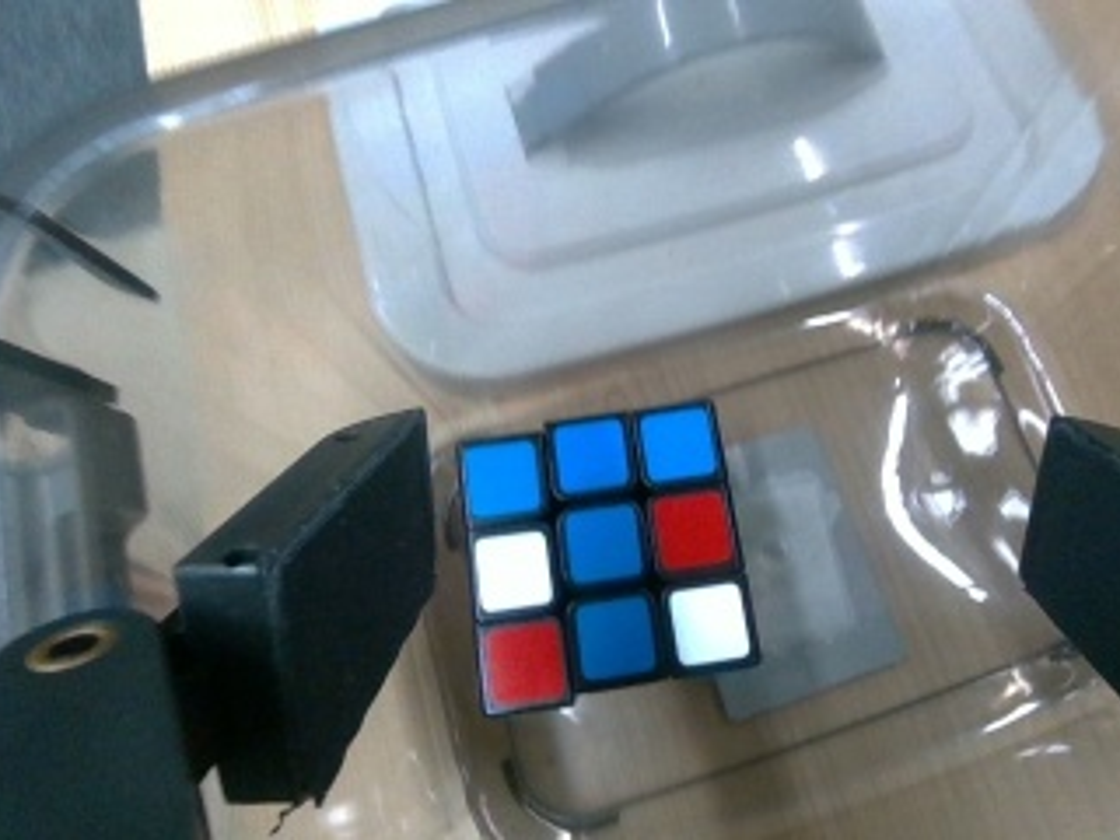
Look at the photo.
Of the two, the multicoloured puzzle cube and the grey arched plastic handle, the one nearest the camera is the multicoloured puzzle cube.
A grasp on the multicoloured puzzle cube requires a jaw opening of about 5.4 cm.
